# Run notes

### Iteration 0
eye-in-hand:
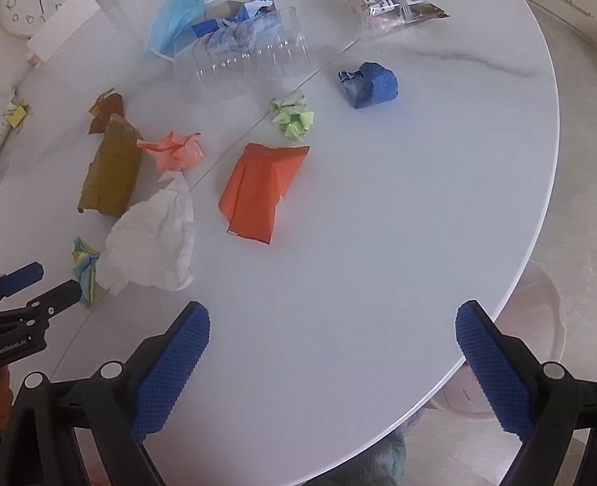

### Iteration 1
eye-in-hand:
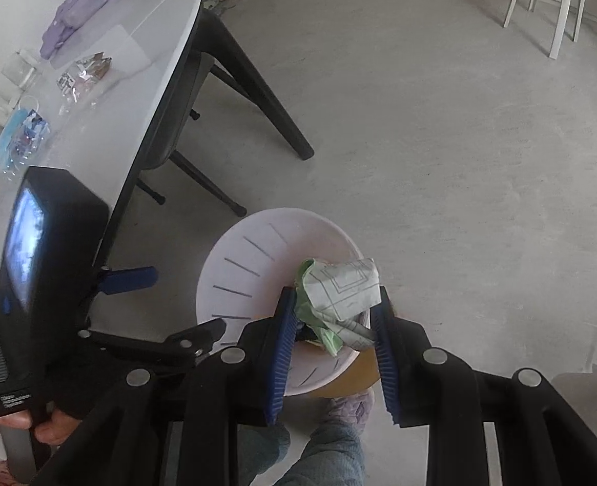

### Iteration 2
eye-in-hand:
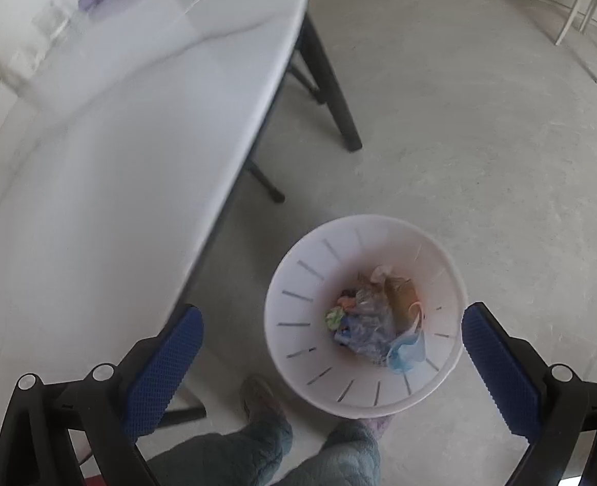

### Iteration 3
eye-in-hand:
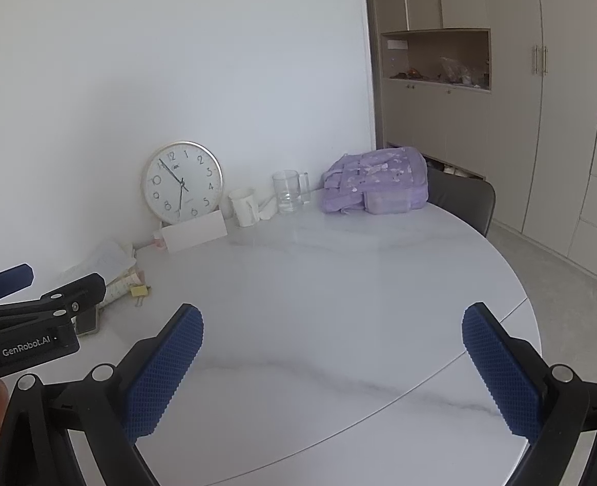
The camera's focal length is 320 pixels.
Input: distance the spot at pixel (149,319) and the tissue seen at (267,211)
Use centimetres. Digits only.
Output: 50.5
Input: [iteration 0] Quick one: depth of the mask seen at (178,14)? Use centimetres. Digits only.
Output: 28.9
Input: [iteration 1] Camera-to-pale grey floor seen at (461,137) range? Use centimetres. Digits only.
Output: 91.2
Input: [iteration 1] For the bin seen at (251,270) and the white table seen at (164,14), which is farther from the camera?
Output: bin
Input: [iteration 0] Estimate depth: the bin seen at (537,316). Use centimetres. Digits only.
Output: 39.6
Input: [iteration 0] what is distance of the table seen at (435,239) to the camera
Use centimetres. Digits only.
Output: 20.3
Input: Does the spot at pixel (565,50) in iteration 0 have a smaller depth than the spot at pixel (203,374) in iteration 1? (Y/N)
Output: N
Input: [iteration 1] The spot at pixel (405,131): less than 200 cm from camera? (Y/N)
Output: Y
